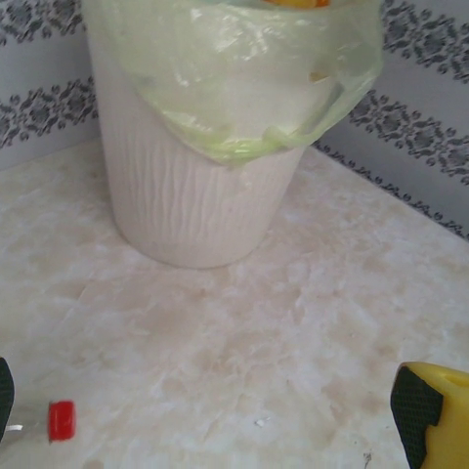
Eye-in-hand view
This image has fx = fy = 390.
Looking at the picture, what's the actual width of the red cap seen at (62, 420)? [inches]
0.8 in
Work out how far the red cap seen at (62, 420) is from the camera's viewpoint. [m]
0.305 m
